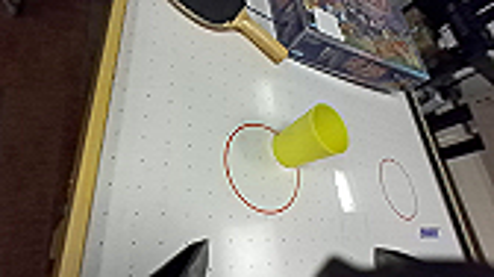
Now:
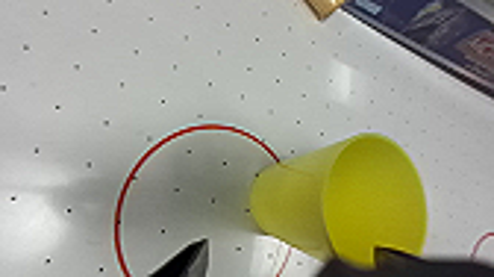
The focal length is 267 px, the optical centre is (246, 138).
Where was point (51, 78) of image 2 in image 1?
[183, 113]
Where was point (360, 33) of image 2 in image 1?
[296, 67]
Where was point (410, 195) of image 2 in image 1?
[341, 130]
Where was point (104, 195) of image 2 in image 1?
[219, 161]
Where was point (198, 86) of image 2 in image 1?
[238, 107]
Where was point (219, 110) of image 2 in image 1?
[249, 116]
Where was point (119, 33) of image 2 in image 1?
[200, 88]
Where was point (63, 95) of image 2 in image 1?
[190, 120]
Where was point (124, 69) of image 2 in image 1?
[207, 104]
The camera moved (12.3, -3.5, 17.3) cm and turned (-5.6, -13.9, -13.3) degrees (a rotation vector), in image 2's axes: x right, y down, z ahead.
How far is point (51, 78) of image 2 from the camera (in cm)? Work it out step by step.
Match in image 1: (183, 113)
Lens distortion: small
Without the rotation = (183, 113) rotated by (5.6, 13.9, 13.3) degrees = (258, 81)
Parallax in x = 258 − 51 = 207 px
Pixels from centre = 258 − 246 = 12 px
Depth = (focal length × move right − pixels from centre × move ahead) ÷ parallax = (267 × 12.3 − 12 × 17.3) ÷ 207 = (3284.1 − 207.6) ÷ 207 = 3076.5 ÷ 207 = 14.9 cm
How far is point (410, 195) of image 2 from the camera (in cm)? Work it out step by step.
Match in image 1: (341, 130)
Lens distortion: small
Without the rotation = (341, 130) rotated by (5.6, 13.9, 13.3) degrees = (425, 134)
Parallax in y = 134 − 195 = -61 px
Pixels from centre = 134 − 138 = -4 px
Depth = (focal length × move down − pixels from centre × move ahead) ÷ parallax = (267 × (-3.5) − (-4) × 17.3) ÷ (-61) = (-934.5 − (-69.2)) ÷ (-61) = -865.3 ÷ (-61) = 14.2 cm
